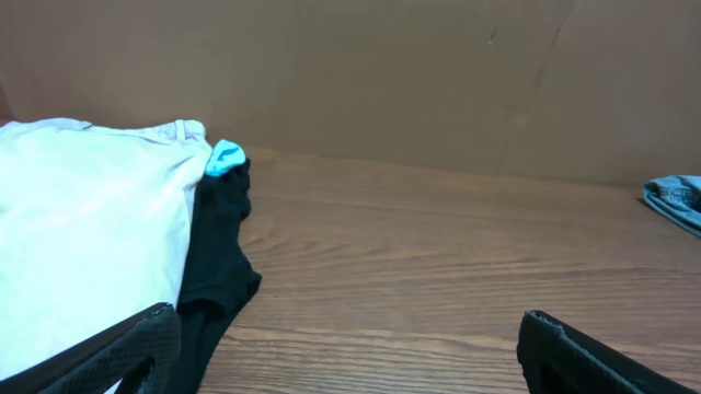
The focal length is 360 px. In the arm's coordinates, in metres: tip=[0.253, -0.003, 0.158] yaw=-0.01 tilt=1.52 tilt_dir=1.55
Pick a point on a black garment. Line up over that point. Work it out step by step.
Black garment: at (219, 263)
Spot straight below the gripper: below the image
Offset right in the image ≈ -0.097 m
Offset up in the image ≈ 0.187 m
Image right, in the arm's axes = (cos(yaw), sin(yaw)) = (cos(-0.01), sin(-0.01)) = (1.000, -0.010)
Image up, in the arm's axes = (-sin(yaw), cos(yaw)) = (0.010, 1.000)
Move = offset right · image right + offset up · image up = -0.097 · (1.000, -0.010) + 0.187 · (0.010, 1.000) = (-0.095, 0.188) m
Goal = tip + move = (0.253, -0.003) + (-0.095, 0.188) = (0.158, 0.185) m
Distance to move = √((-0.095)² + 0.188²) = 0.211 m
Lined up before the move (within 0.02 m)? 0.211 ≥ 0.02, so no
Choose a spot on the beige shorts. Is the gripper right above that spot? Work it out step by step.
Beige shorts: at (88, 219)
Spot straight below the gripper: below the image
Offset right in the image ≈ -0.206 m
Offset up in the image ≈ 0.184 m
Image right, in the arm's axes = (cos(yaw), sin(yaw)) = (cos(-0.01), sin(-0.01)) = (1.000, -0.010)
Image up, in the arm's axes = (-sin(yaw), cos(yaw)) = (0.010, 1.000)
Move = offset right · image right + offset up · image up = -0.206 · (1.000, -0.010) + 0.184 · (0.010, 1.000) = (-0.204, 0.186) m
Goal = tip + move = (0.253, -0.003) + (-0.204, 0.186) = (0.049, 0.183) m
Distance to move = √((-0.204)² + 0.186²) = 0.276 m
Lined up (within 0.02 m)? 0.276 ≥ 0.02, so no
